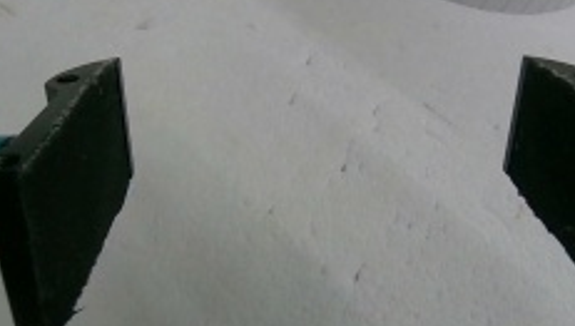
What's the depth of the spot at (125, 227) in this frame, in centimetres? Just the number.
13.7
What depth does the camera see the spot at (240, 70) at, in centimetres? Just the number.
17.3
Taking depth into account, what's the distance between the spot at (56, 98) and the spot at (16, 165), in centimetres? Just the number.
2.2
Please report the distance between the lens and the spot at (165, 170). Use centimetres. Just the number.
14.9
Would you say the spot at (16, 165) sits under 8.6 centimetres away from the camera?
Yes.
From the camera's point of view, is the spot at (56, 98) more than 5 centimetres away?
Yes.
